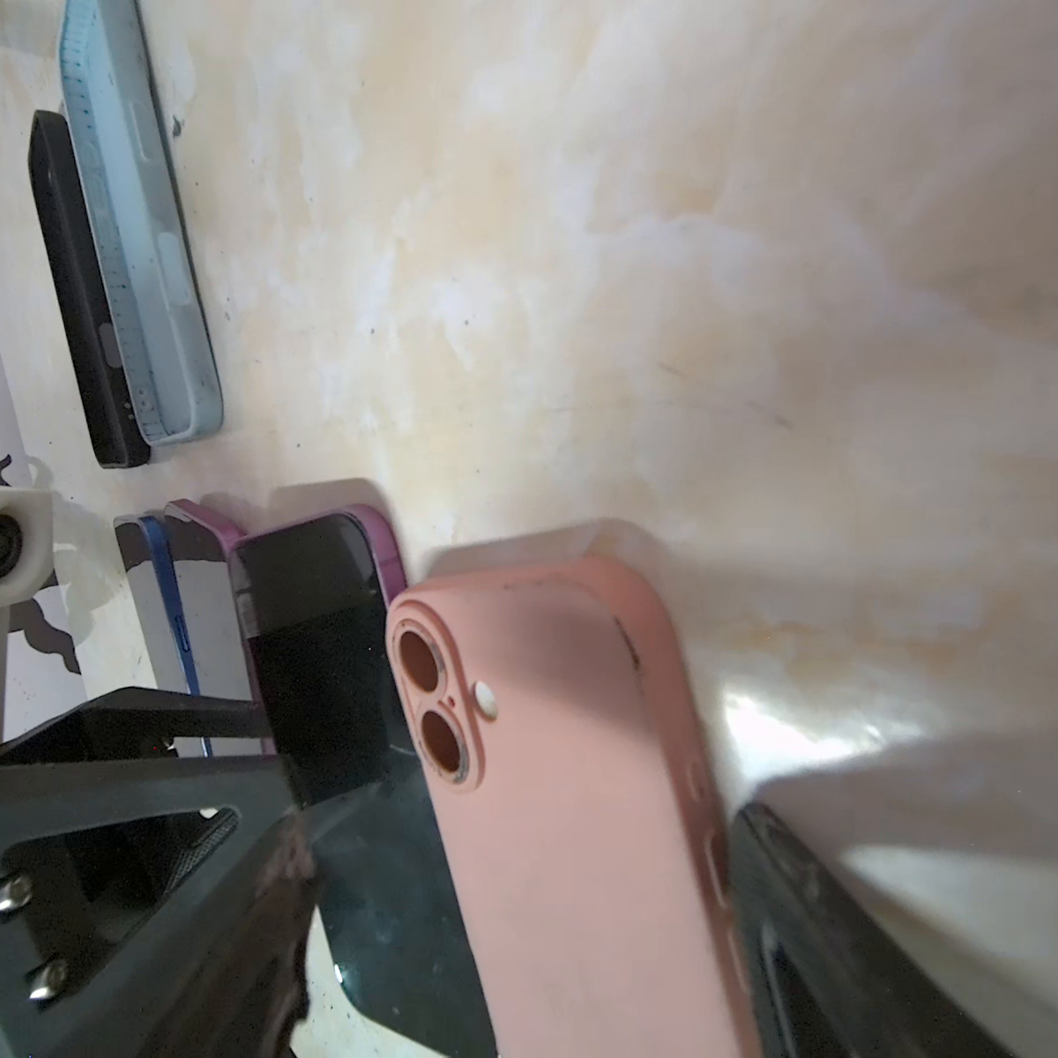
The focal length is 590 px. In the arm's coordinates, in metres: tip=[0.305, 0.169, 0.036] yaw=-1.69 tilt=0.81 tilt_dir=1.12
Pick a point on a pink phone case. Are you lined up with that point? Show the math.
Pink phone case: pixel (536, 659)
Where the gripper would land, going straight down: (583, 784)
Offset right in the picture ≈ -0.010 m
Offset up in the picture ≈ 0.020 m
Picture right, in the arm's axes = (cos(yaw), sin(yaw)) = (cos(-1.69), sin(-1.69)) = (-0.119, -0.993)
Picture up, in the arm's axes = (-sin(yaw), cos(yaw)) = (0.993, -0.119)
Move = offset right · picture right + offset up · picture up = -0.010 · (-0.119, -0.993) + 0.020 · (0.993, -0.119) = (0.021, 0.008) m
New position = tip + move = (0.305, 0.169) + (0.021, 0.008) = (0.326, 0.177) m
Length of the move = √(0.021² + 0.008²) = 0.022 m
Lined up (within 0.02 m)? 0.022 ≥ 0.02, so no
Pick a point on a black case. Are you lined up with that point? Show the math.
Black case: pixel (118, 446)
Where the gripper would land, going straight down: (583, 784)
Offset right in the picture ≈ -0.294 m
Offset up in the picture ≈ 0.028 m
Picture right, in the arm's axes = (cos(yaw), sin(yaw)) = (cos(-1.69), sin(-1.69)) = (-0.119, -0.993)
Picture up, in the arm's axes = (-sin(yaw), cos(yaw)) = (0.993, -0.119)
Move = offset right · picture right + offset up · picture up = -0.294 · (-0.119, -0.993) + 0.028 · (0.993, -0.119) = (0.063, 0.289) m
New position = tip + move = (0.305, 0.169) + (0.063, 0.289) = (0.368, 0.458) m
Length of the move = √(0.063² + 0.289²) = 0.296 m
Lined up (within 0.02 m)? 0.296 ≥ 0.02, so no
